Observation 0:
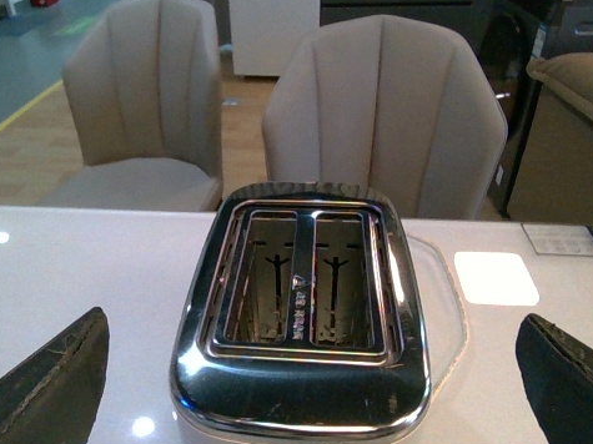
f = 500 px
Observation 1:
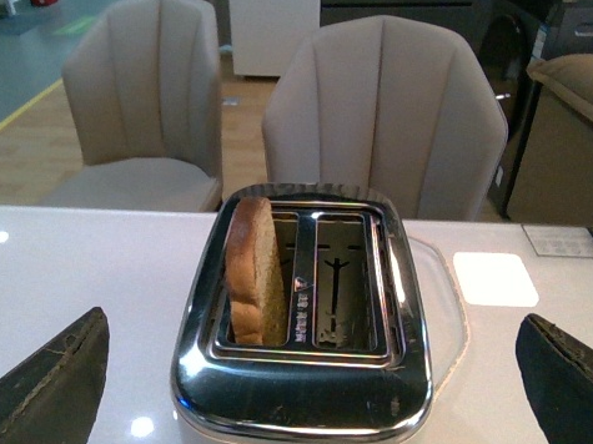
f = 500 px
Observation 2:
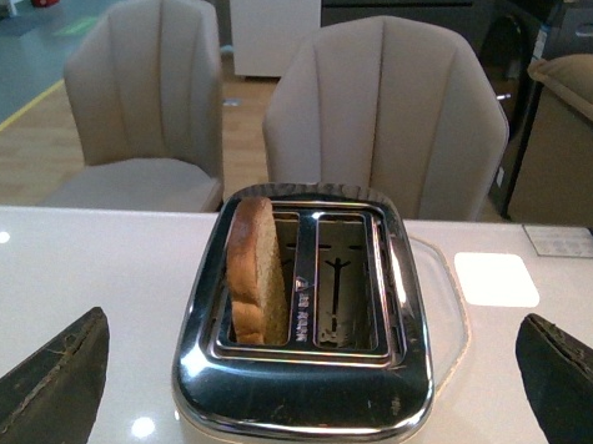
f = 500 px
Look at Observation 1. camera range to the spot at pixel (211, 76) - 130.3 centimetres.
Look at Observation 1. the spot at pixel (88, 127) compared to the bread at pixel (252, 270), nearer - The bread at pixel (252, 270).
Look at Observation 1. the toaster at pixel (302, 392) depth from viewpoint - 26.9 centimetres.
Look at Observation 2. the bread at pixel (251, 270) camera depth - 30.9 centimetres.
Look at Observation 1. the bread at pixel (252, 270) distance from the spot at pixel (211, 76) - 110.1 centimetres.
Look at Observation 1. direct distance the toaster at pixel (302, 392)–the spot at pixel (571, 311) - 45.5 centimetres.
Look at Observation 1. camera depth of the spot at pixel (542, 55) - 175.6 centimetres.
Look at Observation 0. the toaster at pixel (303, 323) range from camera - 31.0 centimetres.
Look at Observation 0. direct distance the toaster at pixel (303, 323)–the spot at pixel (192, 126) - 119.7 centimetres.
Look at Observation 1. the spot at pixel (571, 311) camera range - 59.5 centimetres.
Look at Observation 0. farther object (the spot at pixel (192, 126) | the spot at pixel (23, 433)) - The spot at pixel (192, 126).
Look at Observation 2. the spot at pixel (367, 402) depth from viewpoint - 26.6 centimetres.
